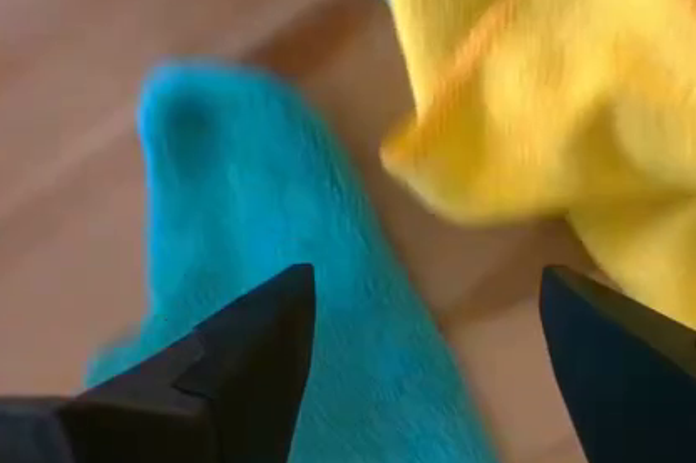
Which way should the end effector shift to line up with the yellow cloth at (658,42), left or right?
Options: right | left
right
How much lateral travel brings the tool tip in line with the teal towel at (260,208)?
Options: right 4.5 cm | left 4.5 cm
left 4.5 cm
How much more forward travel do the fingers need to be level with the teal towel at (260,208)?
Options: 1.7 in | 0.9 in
1.7 in
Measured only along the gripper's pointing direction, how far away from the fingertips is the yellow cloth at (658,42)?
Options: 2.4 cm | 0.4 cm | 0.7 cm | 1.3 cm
2.4 cm
